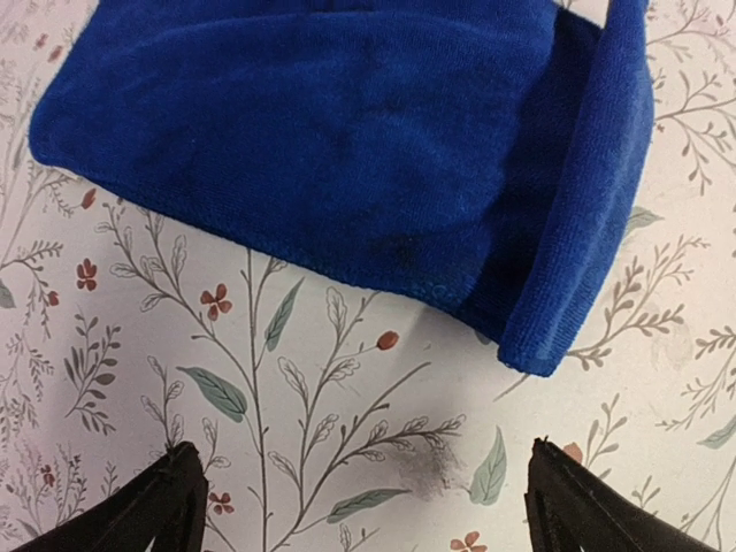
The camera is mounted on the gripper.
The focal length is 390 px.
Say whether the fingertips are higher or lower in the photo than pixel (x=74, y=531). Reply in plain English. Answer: The fingertips are higher in the photo.
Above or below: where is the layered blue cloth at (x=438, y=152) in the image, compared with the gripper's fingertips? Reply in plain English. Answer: In the image, the layered blue cloth at (x=438, y=152) is above the gripper's fingertips.
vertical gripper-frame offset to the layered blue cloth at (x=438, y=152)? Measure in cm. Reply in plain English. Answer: The up/down move of the end effector in its own frame that lines it up with the layered blue cloth is 6.8 centimeters up.
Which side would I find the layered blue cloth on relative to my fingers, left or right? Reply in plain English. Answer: With respect to the fingers, the layered blue cloth is located on the right.
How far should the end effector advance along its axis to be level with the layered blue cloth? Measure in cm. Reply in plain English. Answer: In the gripper's forward direction, the gap from the tips to the layered blue cloth measures 7.2 centimeters.
